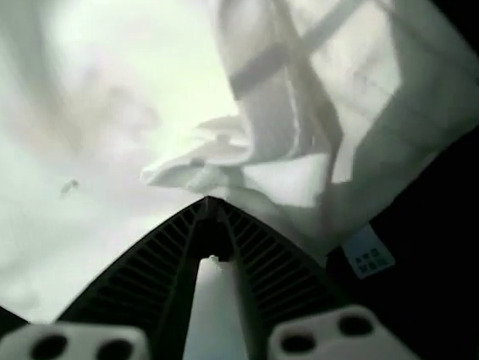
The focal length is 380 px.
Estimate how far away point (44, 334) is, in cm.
7.2
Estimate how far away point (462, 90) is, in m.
0.11
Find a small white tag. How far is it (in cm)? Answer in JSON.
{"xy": [368, 255], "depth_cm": 14.7}
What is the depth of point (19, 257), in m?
0.15
